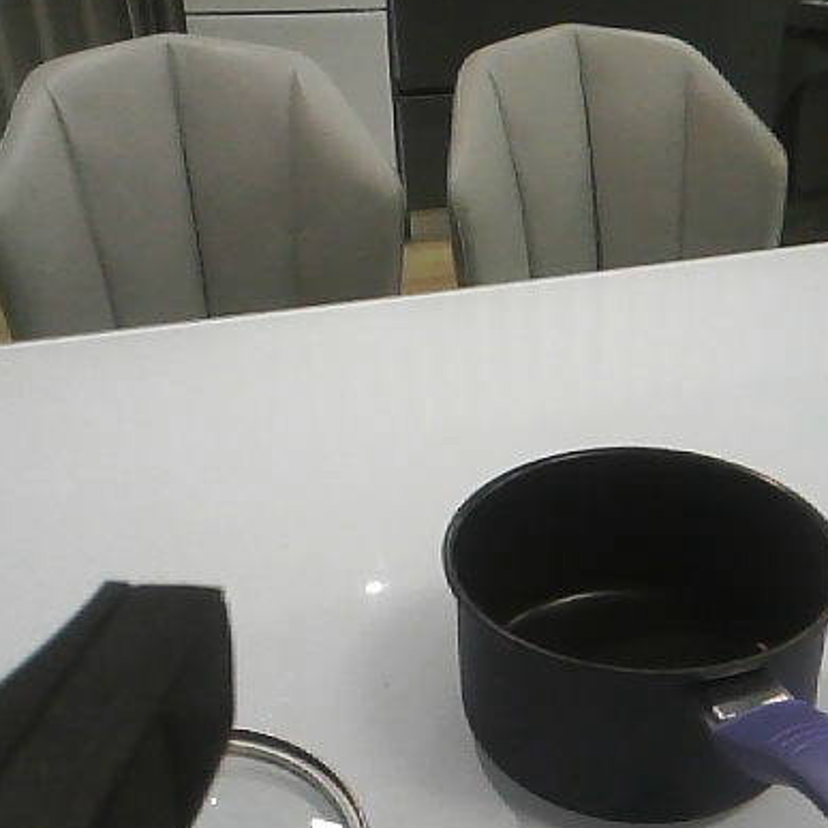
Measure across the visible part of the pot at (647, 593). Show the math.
True size ~ 16.0 cm
Edge pixels: (657, 820), (772, 479)
Size in pixels = sqrt((772 - 657)**2 + (820 - 479)**2) = 360 px
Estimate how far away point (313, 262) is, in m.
1.36
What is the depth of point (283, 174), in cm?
133.9
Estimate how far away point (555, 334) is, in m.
0.88
